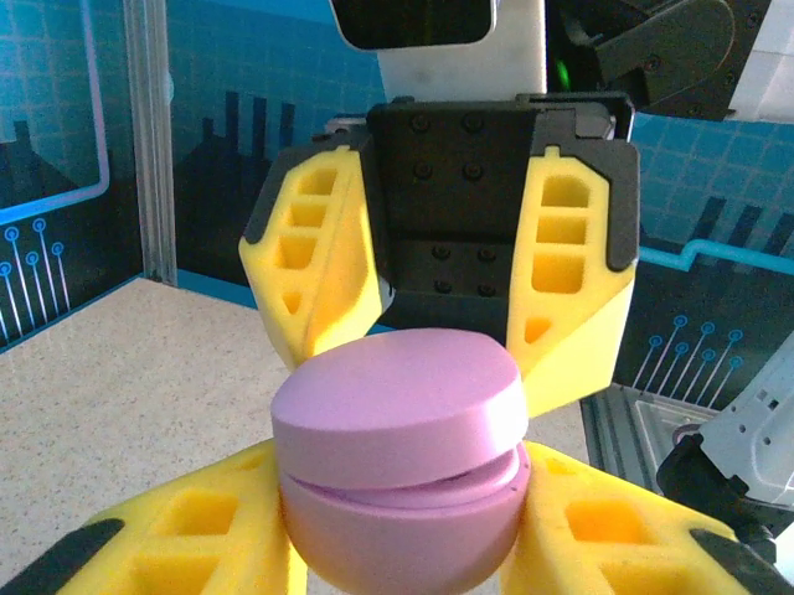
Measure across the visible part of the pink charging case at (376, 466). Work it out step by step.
Actual span ≈ 3.8 cm
Opposite edges: (281, 475), (526, 453)
Apparent span = √((526 − 281)² + (475 − 453)²) = 246 px
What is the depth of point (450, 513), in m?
0.06
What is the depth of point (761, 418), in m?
0.35
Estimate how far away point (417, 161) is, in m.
0.15
